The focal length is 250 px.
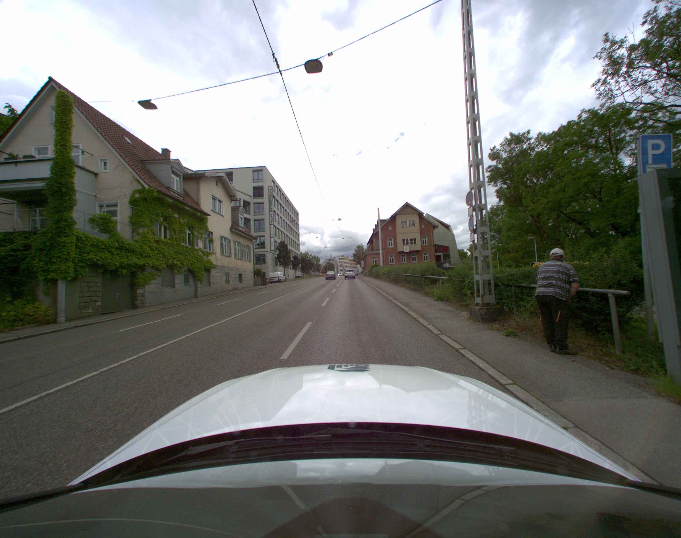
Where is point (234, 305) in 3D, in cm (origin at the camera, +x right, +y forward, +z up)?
(-559, 1283, -188)

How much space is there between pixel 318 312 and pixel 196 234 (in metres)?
15.9

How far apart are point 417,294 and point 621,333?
29.2 feet

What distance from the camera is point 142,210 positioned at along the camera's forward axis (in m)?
14.8

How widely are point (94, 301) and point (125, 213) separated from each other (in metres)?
5.65

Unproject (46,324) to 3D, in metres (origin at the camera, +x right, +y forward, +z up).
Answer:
(-11.39, 9.71, -2.13)

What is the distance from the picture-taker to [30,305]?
375 inches

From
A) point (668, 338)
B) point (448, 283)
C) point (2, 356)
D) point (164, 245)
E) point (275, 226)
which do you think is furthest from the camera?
point (275, 226)

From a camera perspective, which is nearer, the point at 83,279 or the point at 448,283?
the point at 448,283

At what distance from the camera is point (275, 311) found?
987 centimetres

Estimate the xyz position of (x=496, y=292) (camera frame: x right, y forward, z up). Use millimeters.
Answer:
(3824, 6423, -627)

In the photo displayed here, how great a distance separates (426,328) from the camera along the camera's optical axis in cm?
641

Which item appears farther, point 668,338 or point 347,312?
point 347,312

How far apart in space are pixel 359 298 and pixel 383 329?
7047 mm

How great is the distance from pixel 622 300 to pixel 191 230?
22.5 m

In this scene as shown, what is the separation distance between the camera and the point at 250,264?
30.7 metres

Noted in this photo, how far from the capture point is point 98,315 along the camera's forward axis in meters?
11.9

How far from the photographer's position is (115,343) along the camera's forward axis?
616 cm

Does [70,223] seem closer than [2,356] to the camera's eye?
No

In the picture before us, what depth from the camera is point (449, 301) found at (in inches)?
391

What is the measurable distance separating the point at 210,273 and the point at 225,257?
325 centimetres

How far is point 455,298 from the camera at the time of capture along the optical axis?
29.8 ft

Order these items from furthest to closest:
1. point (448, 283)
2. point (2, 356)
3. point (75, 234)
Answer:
1. point (75, 234)
2. point (448, 283)
3. point (2, 356)
